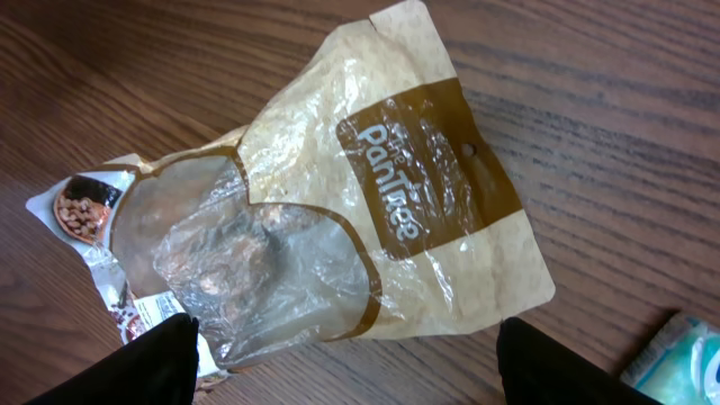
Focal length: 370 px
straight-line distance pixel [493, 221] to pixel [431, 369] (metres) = 0.082
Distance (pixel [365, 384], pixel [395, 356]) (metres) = 0.024
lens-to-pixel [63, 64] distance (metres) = 0.237
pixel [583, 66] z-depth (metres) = 0.159
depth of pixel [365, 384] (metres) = 0.192
